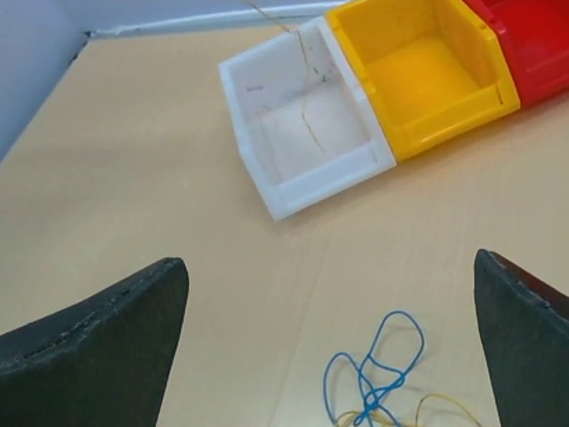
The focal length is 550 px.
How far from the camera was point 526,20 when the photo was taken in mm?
537

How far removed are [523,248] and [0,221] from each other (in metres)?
0.595

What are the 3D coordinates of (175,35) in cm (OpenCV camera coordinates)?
(-15.2, -25.3, 79.3)

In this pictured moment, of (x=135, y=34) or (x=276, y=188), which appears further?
(x=135, y=34)

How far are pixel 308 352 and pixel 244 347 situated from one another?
0.059m

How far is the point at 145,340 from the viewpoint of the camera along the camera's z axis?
12.4 centimetres

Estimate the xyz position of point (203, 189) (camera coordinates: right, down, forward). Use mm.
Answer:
(-83, -25, 593)

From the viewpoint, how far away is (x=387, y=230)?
0.475m

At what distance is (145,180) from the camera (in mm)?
638

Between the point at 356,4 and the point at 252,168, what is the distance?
0.207 meters

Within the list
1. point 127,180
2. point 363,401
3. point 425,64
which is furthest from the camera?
point 127,180

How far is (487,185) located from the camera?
1.509 ft

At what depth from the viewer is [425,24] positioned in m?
0.572

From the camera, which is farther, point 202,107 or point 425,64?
point 202,107

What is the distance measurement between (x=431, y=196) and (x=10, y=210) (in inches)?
20.14

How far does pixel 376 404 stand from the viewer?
0.396 meters

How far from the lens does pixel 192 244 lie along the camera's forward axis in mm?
555

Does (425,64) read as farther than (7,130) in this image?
No

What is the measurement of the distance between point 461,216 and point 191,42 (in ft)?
1.583

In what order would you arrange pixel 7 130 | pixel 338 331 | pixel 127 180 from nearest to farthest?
pixel 338 331, pixel 127 180, pixel 7 130

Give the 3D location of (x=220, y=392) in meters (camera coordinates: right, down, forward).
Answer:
(-0.050, 0.144, 0.453)

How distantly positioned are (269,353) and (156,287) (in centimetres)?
33.8

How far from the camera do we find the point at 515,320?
11.0 centimetres
